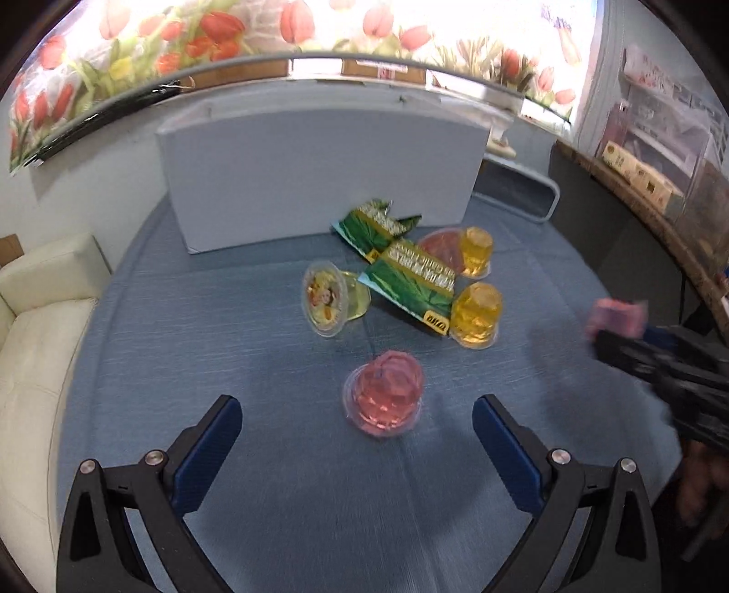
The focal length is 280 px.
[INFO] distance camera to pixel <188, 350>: 163 millimetres
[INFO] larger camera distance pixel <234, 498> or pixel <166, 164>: Pixel <166, 164>
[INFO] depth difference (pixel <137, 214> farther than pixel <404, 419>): 332 millimetres
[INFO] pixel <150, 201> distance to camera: 471 millimetres
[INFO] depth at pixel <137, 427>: 123 millimetres
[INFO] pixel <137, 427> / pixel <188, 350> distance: 65 millimetres
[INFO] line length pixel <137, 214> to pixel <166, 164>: 522 millimetres
